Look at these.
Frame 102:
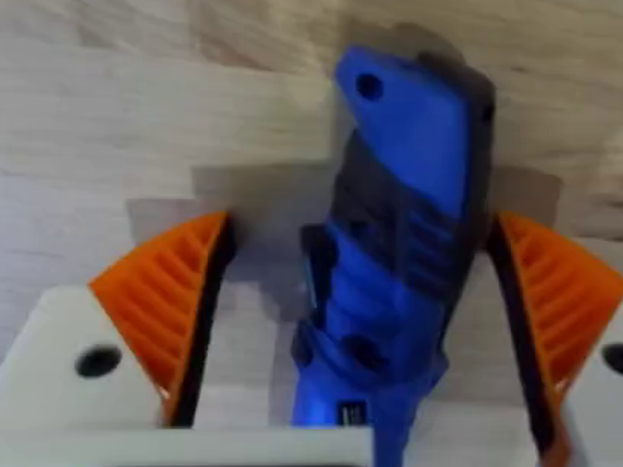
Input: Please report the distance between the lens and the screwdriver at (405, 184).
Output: 161 mm
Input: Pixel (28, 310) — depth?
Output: 225 mm
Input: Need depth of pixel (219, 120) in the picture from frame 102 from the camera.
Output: 186 mm
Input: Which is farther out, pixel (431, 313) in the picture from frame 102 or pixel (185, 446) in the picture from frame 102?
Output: pixel (431, 313) in the picture from frame 102
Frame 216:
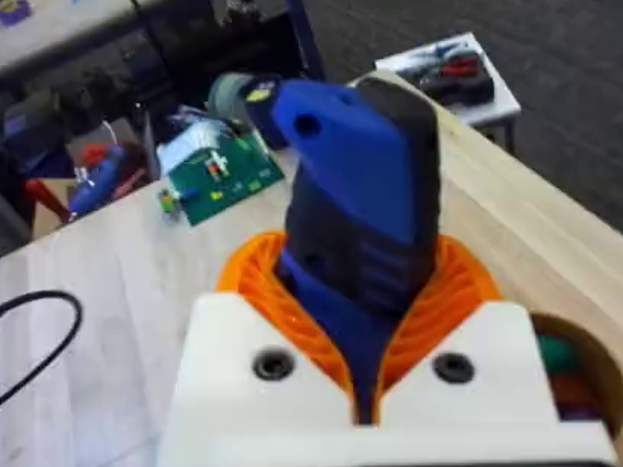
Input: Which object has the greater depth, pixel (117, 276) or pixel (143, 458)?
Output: pixel (117, 276)
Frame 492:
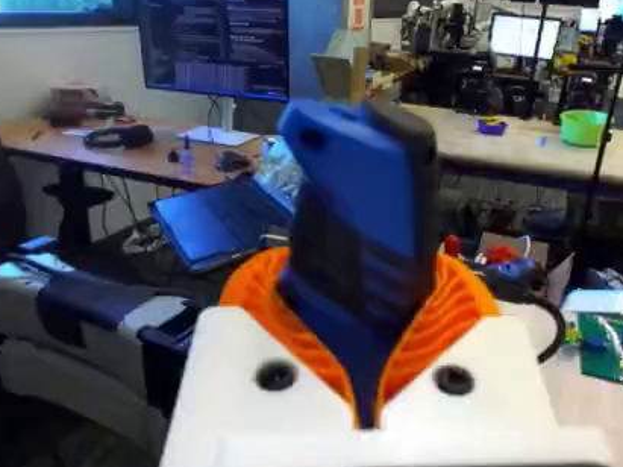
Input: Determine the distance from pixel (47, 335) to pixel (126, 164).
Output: 1381 mm
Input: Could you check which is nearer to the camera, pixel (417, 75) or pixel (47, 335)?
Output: pixel (47, 335)
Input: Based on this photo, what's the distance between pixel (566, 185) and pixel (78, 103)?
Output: 1904 mm
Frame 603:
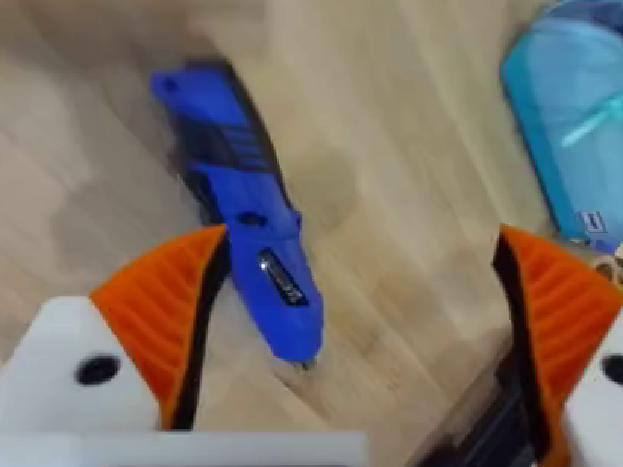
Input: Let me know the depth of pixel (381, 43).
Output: 369 mm
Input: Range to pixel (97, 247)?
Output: 329 mm
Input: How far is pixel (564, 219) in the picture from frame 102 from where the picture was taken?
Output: 203 mm
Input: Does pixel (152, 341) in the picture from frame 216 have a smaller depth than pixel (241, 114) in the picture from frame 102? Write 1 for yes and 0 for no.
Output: 0
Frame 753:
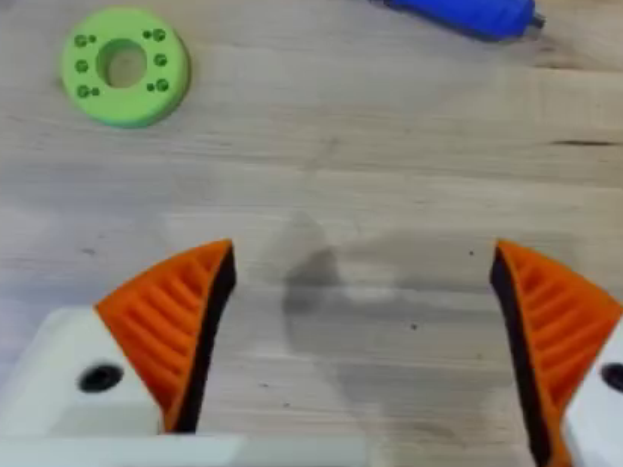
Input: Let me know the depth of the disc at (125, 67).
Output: 436 mm
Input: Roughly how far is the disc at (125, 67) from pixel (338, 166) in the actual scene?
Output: 182 mm
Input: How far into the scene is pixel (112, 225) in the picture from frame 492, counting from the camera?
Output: 2868 mm
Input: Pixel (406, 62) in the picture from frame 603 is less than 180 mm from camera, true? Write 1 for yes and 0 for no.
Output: 0
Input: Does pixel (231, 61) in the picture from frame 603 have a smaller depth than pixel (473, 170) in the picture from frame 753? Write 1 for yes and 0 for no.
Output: 1
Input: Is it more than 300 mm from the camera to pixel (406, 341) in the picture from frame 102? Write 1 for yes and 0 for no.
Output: 0
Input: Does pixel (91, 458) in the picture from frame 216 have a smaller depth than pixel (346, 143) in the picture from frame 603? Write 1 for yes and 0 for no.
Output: 0
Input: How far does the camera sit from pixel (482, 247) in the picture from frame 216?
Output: 696 mm
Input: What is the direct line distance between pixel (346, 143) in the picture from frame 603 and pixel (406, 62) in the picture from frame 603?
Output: 71 mm
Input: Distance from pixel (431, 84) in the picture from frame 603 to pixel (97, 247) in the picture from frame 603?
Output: 252 mm
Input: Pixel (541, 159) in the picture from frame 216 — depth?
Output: 2202 mm
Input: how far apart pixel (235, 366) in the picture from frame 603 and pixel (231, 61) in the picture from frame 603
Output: 210 mm
